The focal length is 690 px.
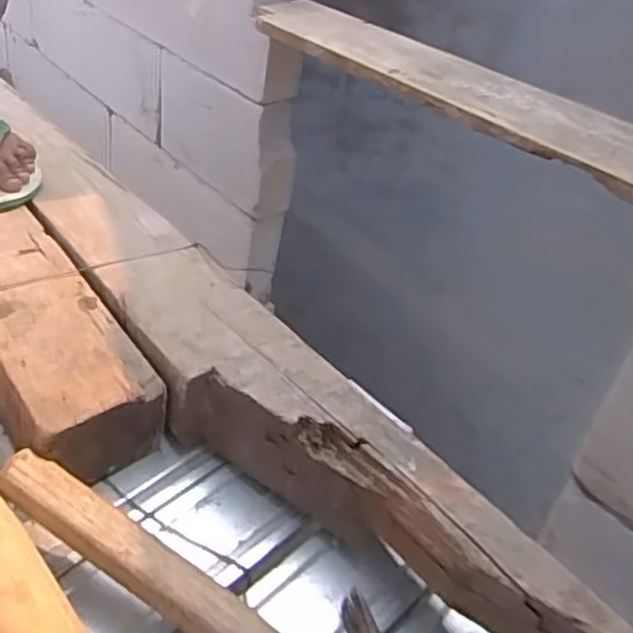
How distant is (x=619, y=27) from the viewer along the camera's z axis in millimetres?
1348

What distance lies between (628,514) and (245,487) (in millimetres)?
397

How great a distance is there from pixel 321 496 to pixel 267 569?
6.6 centimetres

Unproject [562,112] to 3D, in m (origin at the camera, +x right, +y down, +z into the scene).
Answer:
(0.241, -0.213, 0.723)

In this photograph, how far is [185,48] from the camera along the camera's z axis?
1.067 metres

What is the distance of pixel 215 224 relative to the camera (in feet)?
3.792

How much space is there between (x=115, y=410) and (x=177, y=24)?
2.536 feet

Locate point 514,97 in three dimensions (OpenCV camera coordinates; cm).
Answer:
(20.4, -24.0, 75.1)

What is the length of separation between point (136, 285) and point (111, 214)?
143mm

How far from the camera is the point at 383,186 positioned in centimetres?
196.9

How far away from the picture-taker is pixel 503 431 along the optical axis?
5.708 ft

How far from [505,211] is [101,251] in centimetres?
128.1

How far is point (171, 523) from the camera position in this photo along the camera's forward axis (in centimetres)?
56.6

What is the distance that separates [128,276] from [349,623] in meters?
0.319

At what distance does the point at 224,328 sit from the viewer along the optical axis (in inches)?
24.08

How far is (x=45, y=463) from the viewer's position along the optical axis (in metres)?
0.505

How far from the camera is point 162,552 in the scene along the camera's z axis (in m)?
0.495

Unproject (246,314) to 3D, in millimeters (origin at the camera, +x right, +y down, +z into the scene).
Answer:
(-68, -7, 633)
